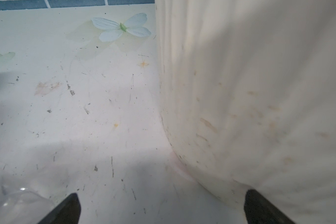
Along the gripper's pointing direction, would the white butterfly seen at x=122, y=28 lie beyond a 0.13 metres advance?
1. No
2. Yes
2. Yes
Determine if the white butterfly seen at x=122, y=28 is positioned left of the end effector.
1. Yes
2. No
1. Yes
